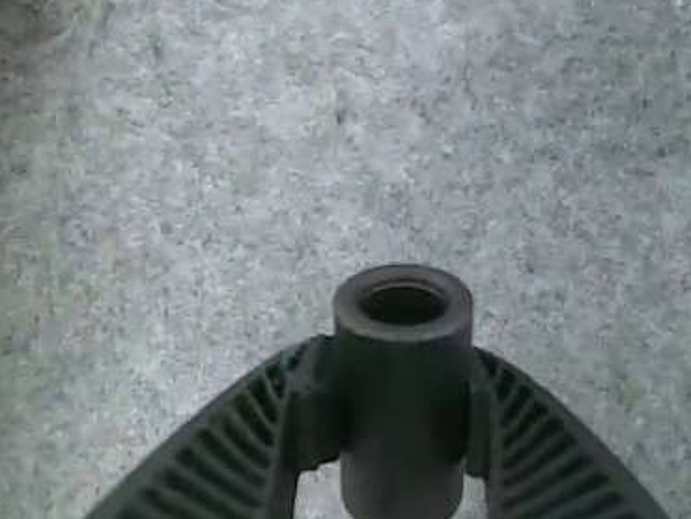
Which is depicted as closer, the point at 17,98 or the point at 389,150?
the point at 389,150

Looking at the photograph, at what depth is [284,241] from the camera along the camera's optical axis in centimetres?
29.0

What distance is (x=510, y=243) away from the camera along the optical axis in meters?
0.27

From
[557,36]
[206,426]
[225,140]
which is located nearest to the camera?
[206,426]

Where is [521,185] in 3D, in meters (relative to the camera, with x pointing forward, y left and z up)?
(0.274, -0.058, 0.024)

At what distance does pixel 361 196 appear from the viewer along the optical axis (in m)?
0.28

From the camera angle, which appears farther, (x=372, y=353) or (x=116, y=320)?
(x=116, y=320)

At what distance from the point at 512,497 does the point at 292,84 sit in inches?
8.56

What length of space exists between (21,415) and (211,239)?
8.8cm

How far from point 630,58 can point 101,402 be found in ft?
0.69

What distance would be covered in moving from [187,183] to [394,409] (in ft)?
0.64

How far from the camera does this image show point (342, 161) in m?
0.29

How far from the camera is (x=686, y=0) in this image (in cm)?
26.7

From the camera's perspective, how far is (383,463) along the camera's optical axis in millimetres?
127

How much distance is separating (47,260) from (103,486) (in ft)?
0.26

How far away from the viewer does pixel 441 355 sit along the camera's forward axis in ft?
0.39

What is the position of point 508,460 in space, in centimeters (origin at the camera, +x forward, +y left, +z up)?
(10.5, -2.1, -2.5)

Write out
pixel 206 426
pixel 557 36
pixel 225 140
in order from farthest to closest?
pixel 225 140, pixel 557 36, pixel 206 426

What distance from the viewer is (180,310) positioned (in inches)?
11.64

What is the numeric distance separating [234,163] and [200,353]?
6.6cm

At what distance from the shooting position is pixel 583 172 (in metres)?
0.27

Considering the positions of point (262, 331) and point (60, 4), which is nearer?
point (262, 331)

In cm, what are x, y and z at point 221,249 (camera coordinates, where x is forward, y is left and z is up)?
(29.4, 4.2, 0.4)
